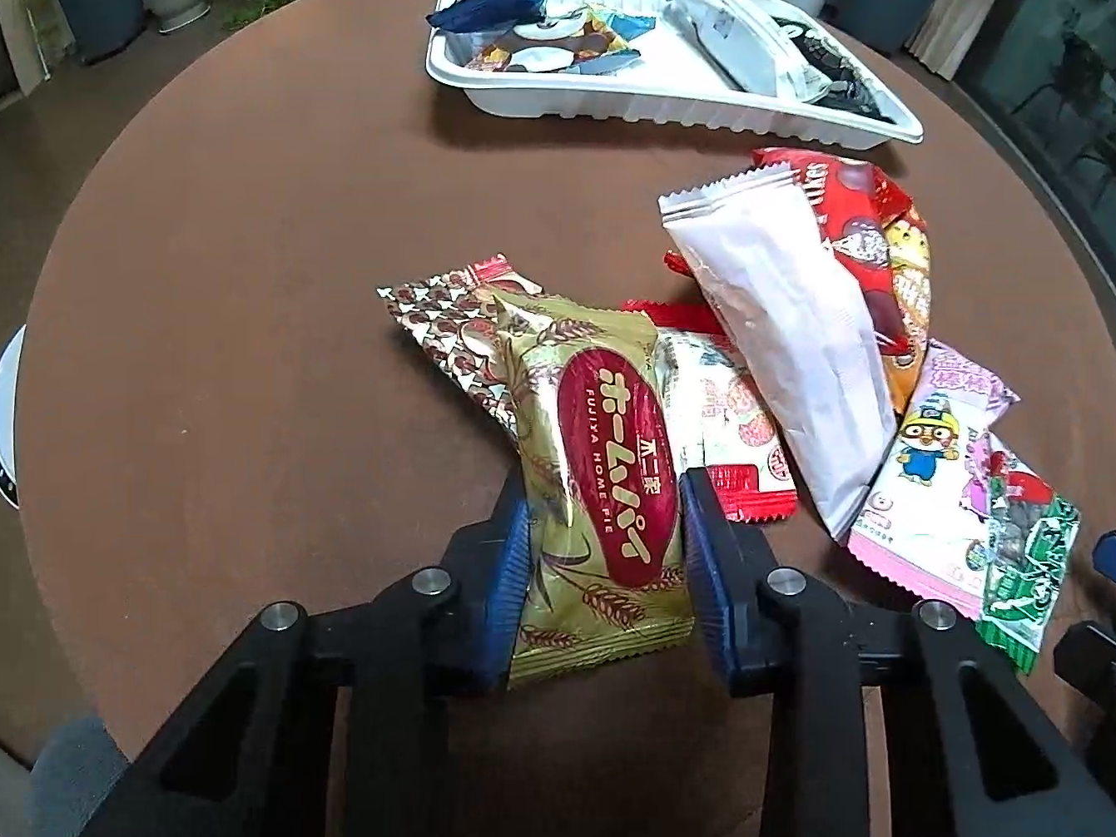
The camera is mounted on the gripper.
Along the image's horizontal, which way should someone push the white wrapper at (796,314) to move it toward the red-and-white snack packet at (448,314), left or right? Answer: left
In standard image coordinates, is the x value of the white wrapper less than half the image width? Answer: no
